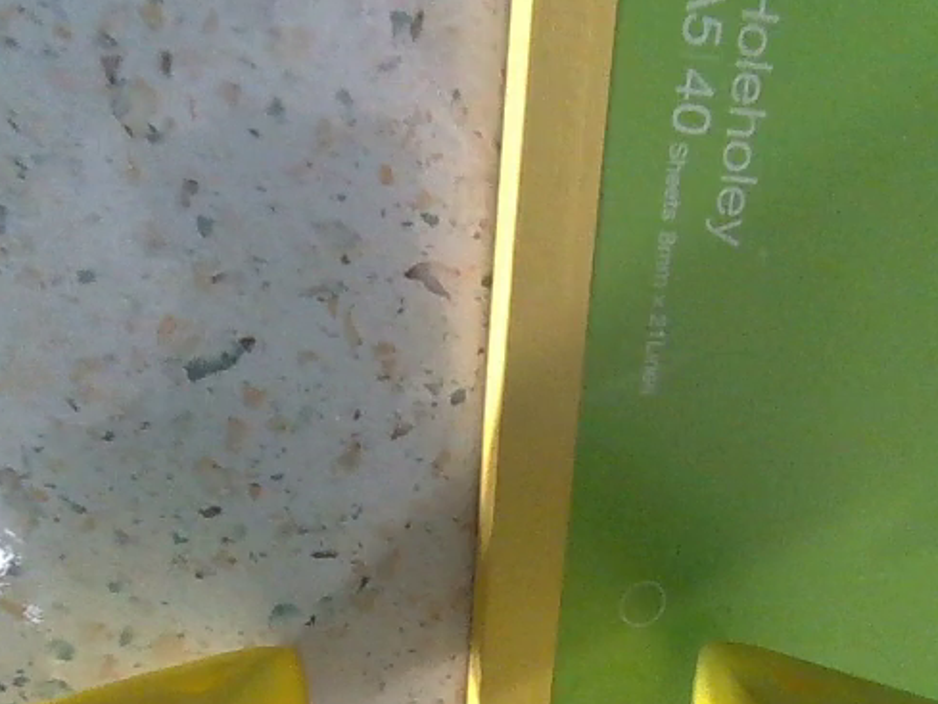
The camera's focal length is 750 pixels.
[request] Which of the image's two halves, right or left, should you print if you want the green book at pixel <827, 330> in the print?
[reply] Right.
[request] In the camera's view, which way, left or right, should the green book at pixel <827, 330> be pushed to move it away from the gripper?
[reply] Right.
